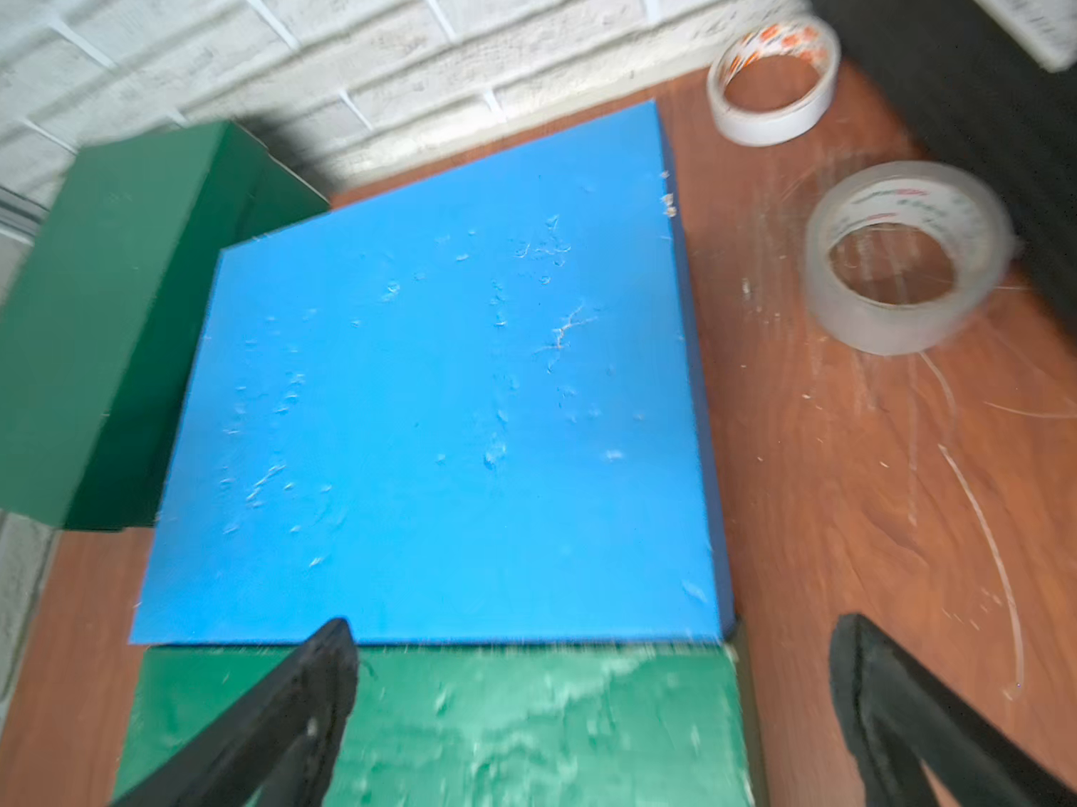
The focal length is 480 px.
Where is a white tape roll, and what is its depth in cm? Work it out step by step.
Location: (932, 197)
Endpoints: (832, 189), (967, 313)
Apparent size = √((967 − 832)² + (313 − 189)²) = 183 px
True size ≈ 9.9 cm
Distance from the camera = focal length × true size ÷ apparent size = 480 × 9.9 ÷ 183 = 26.0 cm
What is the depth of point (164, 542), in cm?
30.0
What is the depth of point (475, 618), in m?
0.22
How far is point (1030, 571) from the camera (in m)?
0.25
